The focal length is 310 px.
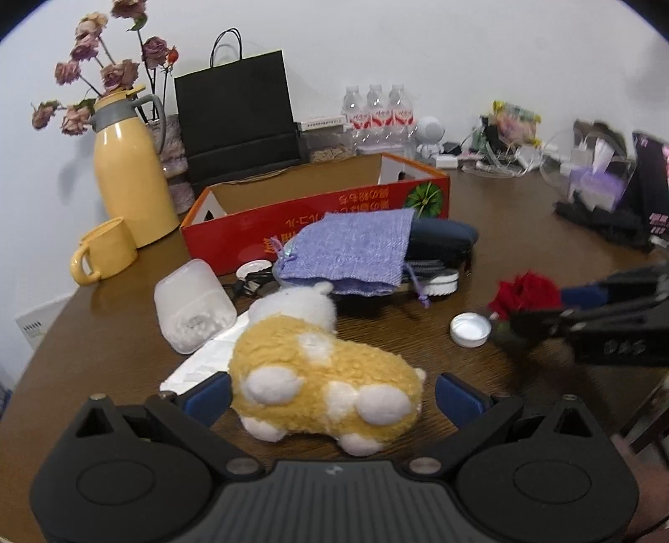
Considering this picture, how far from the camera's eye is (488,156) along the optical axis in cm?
69.8

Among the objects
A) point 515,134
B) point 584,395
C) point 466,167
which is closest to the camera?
point 584,395

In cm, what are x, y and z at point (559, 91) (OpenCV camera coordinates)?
(82.4, -77.6, 71.3)

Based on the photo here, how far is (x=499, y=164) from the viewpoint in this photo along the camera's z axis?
66.7 cm

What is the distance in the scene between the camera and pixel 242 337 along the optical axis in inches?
6.04

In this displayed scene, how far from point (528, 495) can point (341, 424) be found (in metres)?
0.105

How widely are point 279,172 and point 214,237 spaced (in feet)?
0.804

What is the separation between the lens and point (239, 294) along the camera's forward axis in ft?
1.013

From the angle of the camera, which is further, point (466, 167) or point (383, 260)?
point (466, 167)

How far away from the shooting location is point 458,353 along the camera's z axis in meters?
0.212

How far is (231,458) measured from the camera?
0.206 feet

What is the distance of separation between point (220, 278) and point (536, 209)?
0.500 meters

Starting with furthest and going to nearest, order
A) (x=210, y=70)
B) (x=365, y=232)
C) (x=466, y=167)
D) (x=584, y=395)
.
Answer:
(x=466, y=167)
(x=210, y=70)
(x=365, y=232)
(x=584, y=395)

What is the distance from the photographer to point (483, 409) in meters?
0.096

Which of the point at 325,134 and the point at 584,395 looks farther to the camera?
the point at 325,134

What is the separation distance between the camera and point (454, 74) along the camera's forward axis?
2.218ft

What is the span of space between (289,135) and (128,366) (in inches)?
22.53

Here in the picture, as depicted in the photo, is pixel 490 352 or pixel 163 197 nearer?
pixel 490 352

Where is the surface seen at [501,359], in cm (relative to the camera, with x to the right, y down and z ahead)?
(12.1, 4.2, 20.1)

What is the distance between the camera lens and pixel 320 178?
21.04 inches

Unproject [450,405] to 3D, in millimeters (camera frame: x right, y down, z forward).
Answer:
(50, 45, 123)

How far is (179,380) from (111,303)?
0.248 meters

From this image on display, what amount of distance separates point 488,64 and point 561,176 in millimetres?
414
